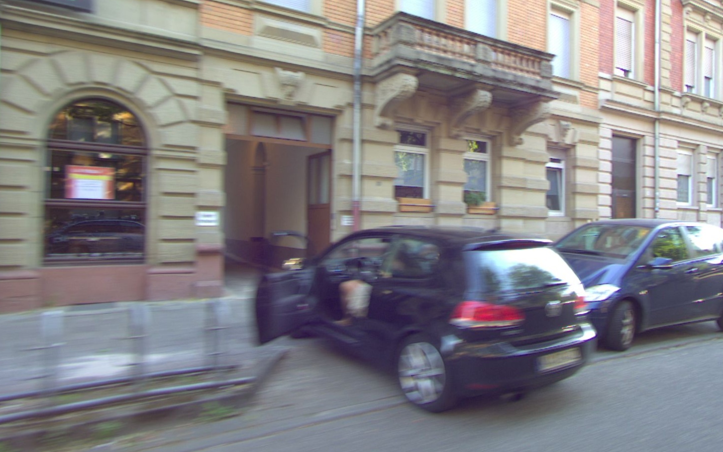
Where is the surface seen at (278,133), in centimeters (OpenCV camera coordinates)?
(-162, -176, 968)

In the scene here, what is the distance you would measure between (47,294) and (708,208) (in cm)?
1959

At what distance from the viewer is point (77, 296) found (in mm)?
7955

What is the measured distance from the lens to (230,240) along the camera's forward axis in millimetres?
17591

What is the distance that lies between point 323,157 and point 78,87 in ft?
15.2

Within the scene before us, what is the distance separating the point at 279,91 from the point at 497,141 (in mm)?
5595

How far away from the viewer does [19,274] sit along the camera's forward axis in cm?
740

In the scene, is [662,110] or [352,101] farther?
[662,110]

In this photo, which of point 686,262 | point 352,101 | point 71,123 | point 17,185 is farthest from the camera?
point 352,101

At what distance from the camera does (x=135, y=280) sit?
836 cm

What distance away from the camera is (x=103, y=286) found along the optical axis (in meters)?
8.08

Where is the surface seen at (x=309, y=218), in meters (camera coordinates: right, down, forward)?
(-1.16, -0.17, 11.04)

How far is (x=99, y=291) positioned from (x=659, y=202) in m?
15.6

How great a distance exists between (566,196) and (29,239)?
40.3 feet

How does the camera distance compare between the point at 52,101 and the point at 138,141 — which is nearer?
the point at 52,101

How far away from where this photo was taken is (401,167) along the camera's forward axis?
36.2 ft

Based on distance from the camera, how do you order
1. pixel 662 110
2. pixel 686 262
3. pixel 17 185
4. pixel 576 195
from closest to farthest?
pixel 686 262, pixel 17 185, pixel 576 195, pixel 662 110

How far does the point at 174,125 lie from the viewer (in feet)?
27.4

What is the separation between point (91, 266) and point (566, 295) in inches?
281

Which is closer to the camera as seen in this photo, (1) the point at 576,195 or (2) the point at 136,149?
(2) the point at 136,149

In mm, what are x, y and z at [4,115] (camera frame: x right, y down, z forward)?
(-5146, -1544, 7277)

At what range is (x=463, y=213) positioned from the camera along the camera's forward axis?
11429 millimetres

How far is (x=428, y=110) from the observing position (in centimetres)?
1071
